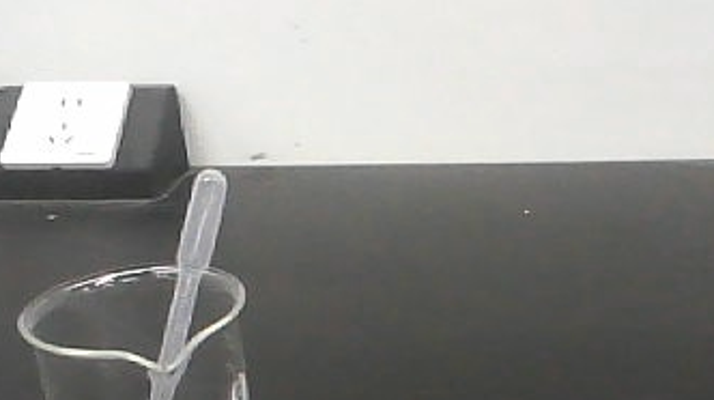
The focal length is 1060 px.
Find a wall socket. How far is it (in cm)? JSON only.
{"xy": [67, 123], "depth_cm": 83.2}
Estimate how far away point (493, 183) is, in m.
0.829
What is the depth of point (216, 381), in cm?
37.5
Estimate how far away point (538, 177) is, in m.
0.843
